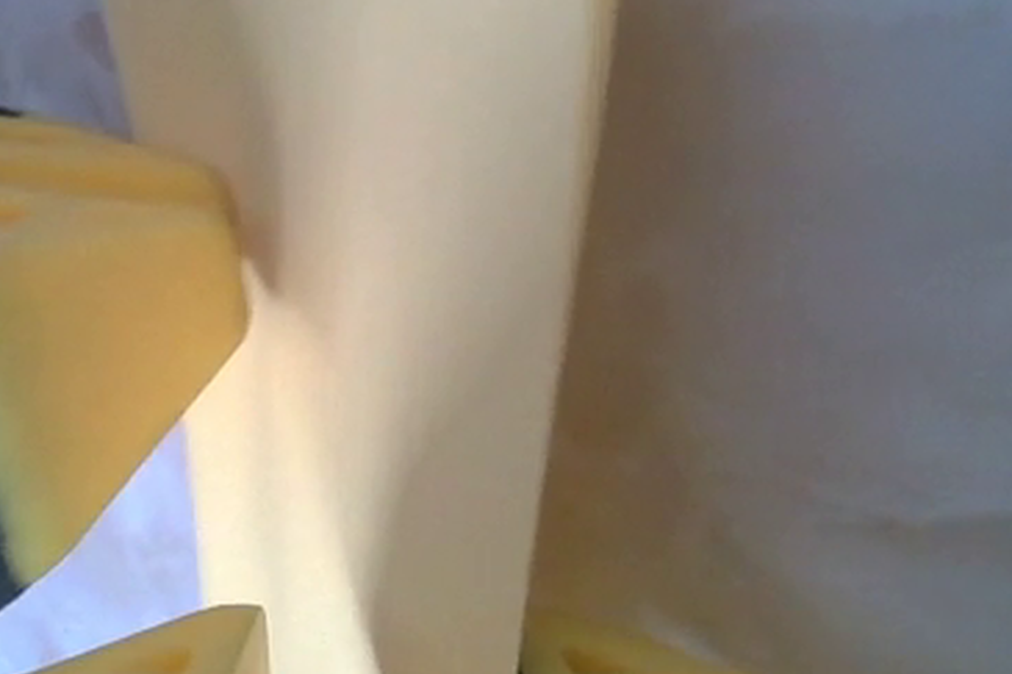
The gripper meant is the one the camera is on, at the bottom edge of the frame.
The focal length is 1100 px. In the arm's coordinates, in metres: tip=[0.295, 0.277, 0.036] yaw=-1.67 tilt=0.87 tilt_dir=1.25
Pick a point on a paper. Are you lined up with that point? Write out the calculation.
Paper: at (364, 26)
Where the gripper would land if lowered straight down: (570, 551)
Gap right in the picture ≈ -0.025 m
Gap up in the picture ≈ 0.050 m
Picture right, in the arm's axes = (cos(yaw), sin(yaw)) = (cos(-1.67), sin(-1.67)) = (-0.099, -0.995)
Picture up, in the arm's axes = (-sin(yaw), cos(yaw)) = (0.995, -0.099)
Move = gap right × picture right + gap up × picture up = -0.025 × (-0.099, -0.995) + 0.050 × (0.995, -0.099) = (0.052, 0.020) m
Target = tip + move = (0.295, 0.277) + (0.052, 0.020) = (0.347, 0.297) m
Length of the move = √(0.052² + 0.020²) = 0.056 m
Lined up (within 0.02 m)? 0.056 ≥ 0.02, so no
